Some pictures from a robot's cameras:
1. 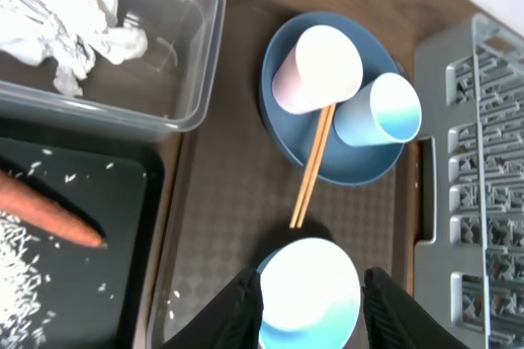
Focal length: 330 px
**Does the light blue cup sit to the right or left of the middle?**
right

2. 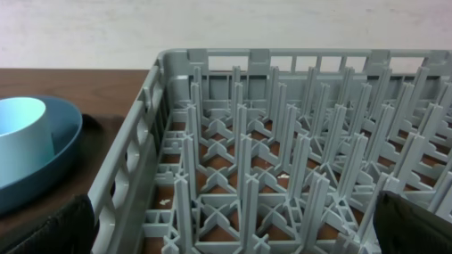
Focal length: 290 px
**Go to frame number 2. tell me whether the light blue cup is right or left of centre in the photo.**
left

